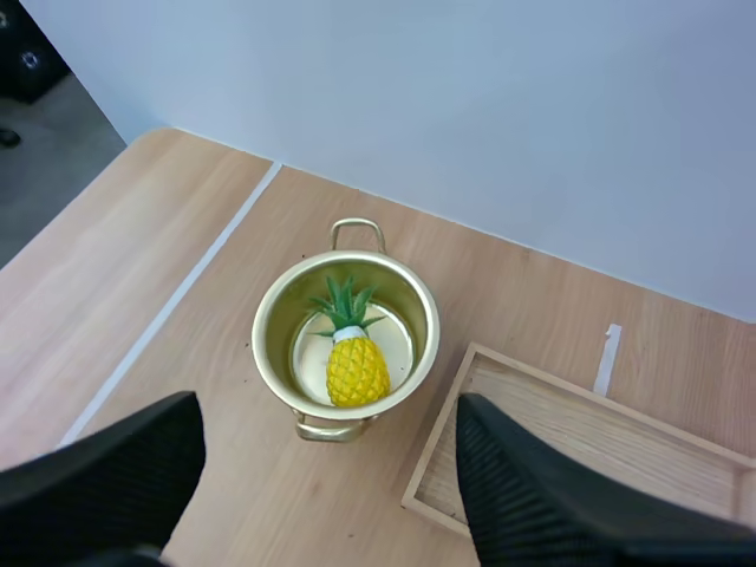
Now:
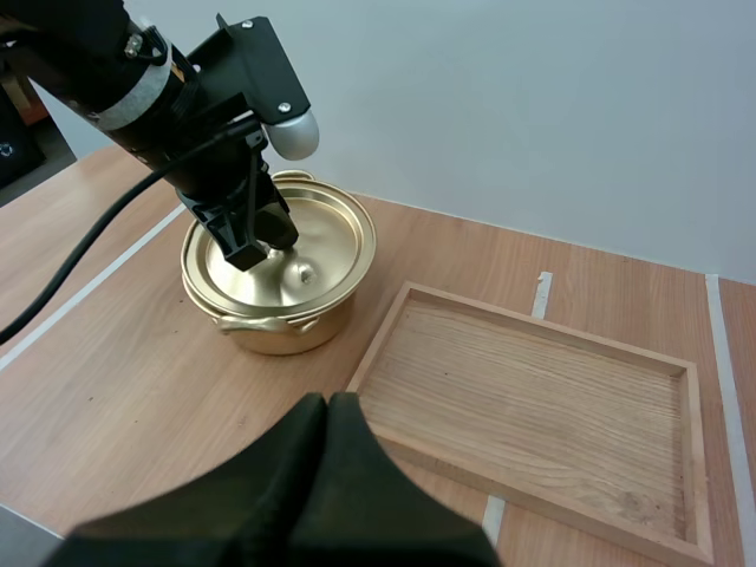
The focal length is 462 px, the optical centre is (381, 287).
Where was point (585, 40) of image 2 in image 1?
[713, 117]
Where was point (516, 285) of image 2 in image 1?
[583, 341]
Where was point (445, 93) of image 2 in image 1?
[531, 140]
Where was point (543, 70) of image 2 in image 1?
[653, 137]
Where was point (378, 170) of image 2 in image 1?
[443, 193]
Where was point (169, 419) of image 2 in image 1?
[249, 482]
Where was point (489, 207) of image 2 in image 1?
[561, 244]
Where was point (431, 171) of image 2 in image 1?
[502, 204]
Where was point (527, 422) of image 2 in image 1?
hidden
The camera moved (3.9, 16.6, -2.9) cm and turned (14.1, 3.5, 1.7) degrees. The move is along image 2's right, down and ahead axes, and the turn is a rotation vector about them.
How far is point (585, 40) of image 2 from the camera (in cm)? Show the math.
In image 1: (713, 117)
Lens distortion: small
Corrected for the turn = (713, 117) rotated by (-14.1, -3.5, -1.7) degrees = (652, 233)
Shift in y = 233 − 40 = 193 px
Pixels from centre = 233 − 287 = -54 px
Depth = (focal length × move down − pixels from centre × move ahead) ÷ shift = (462 × 16.6 − (-54) × (-2.9)) ÷ 193 = (7669.2 − 156.6) ÷ 193 = 7512.6 ÷ 193 = 38.9 cm
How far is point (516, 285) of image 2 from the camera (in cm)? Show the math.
In image 1: (583, 341)
Lens distortion: small
Corrected for the turn = (583, 341) rotated by (-14.1, -3.5, -1.7) degrees = (564, 453)
Shift in y = 453 − 285 = 168 px
Pixels from centre = 453 − 287 = 166 px
Depth = (focal length × move down − pixels from centre × move ahead) ÷ shift = (462 × 16.6 − 166 × (-2.9)) ÷ 168 = (7669.2 − (-481.4)) ÷ 168 = 8150.6 ÷ 168 = 48.5 cm
